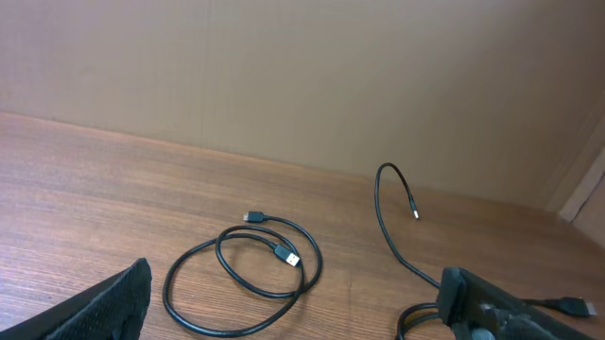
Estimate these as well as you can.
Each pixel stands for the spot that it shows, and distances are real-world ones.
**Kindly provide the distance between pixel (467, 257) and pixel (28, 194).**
Roughly 61.3 cm.

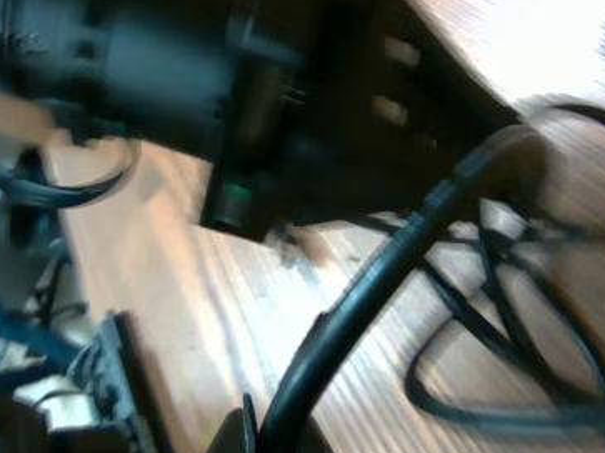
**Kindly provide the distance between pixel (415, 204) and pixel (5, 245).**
Roughly 253.8 cm.

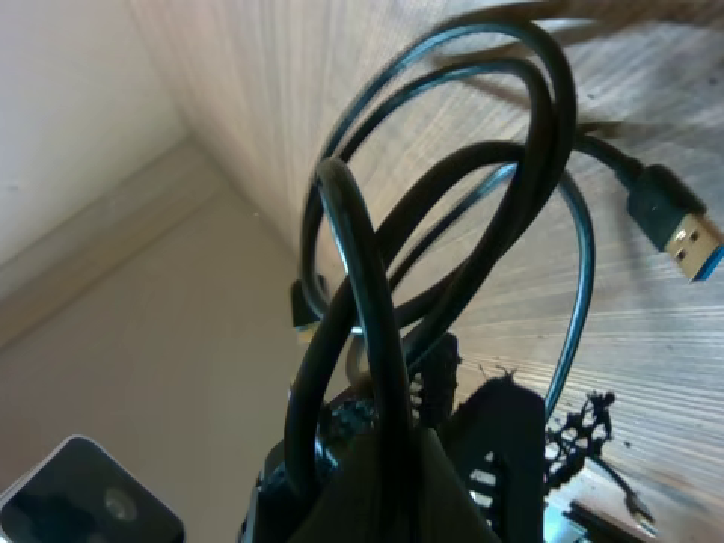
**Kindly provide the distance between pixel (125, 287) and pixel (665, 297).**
Roughly 84.7 cm.

